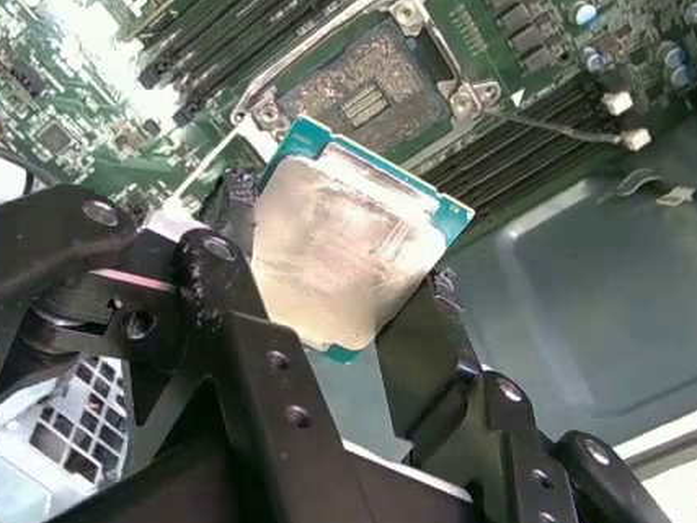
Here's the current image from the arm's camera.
Q: Which has the larger depth value, the surface at (376, 64) or the cpu at (351, 245)?
A: That would be the surface at (376, 64).
Q: Going by depth from the camera, is the surface at (381, 272) the nearer one relative to the surface at (570, 247)? Return a boolean.
A: true
Q: What's the distance from my viewpoint to the surface at (588, 303) (centimetres)?
A: That's 26.5 cm.
Q: Give me the range from the camera to the surface at (80, 330). Give it in centimetres.
A: It's 9.7 cm away.
Q: Compute the norm of the vector from the cpu at (351, 245) to the surface at (506, 167). Give it in centimetres.
A: Straight line: 18.5 cm.
Q: quick check: the surface at (506, 167) or the surface at (526, 514) closer to cam?
A: It's the surface at (526, 514).
Q: Please determine how far apart the surface at (376, 64) and the surface at (570, 247) are. Give it in centimetres.
A: My estimate is 11.7 cm.
Q: I need the actual distance from the surface at (80, 330) to the surface at (588, 303), not the on-screen one. Give it in centimetres.
A: 21.6 cm
